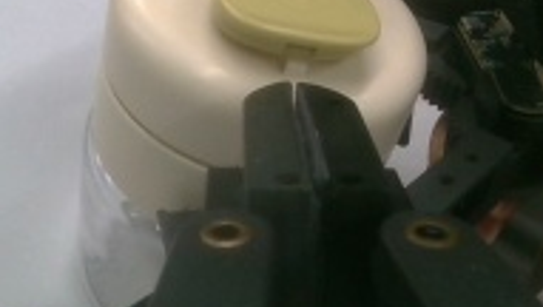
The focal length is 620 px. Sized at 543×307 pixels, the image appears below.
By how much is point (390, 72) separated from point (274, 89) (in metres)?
0.031

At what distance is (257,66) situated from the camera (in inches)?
4.20

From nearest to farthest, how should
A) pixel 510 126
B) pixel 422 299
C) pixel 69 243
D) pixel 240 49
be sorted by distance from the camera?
pixel 422 299
pixel 240 49
pixel 510 126
pixel 69 243

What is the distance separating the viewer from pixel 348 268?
0.083 m

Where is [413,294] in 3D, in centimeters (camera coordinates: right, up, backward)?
(1.4, -1.4, -6.5)

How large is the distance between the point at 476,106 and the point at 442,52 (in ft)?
0.096

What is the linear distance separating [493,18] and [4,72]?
20.0 cm

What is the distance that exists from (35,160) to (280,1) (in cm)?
16.2

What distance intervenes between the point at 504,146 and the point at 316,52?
0.067 metres

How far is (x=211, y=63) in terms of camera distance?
11.8cm

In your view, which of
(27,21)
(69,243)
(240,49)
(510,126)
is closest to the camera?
(240,49)

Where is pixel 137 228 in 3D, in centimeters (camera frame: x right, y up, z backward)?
(-3.4, -1.9, -15.4)

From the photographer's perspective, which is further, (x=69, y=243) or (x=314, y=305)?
(x=69, y=243)

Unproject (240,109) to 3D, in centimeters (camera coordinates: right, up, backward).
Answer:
(-0.6, 0.8, -10.6)

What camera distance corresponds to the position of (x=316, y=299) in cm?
8.2

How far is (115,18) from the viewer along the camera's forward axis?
13.3 cm

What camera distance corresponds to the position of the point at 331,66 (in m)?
0.112

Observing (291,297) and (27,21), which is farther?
(27,21)

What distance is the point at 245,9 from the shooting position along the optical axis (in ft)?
0.327

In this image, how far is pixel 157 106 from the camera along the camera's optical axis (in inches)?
5.03

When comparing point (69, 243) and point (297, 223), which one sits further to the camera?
point (69, 243)

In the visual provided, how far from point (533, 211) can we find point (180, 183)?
0.071 metres

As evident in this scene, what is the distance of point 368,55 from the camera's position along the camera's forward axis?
121 mm
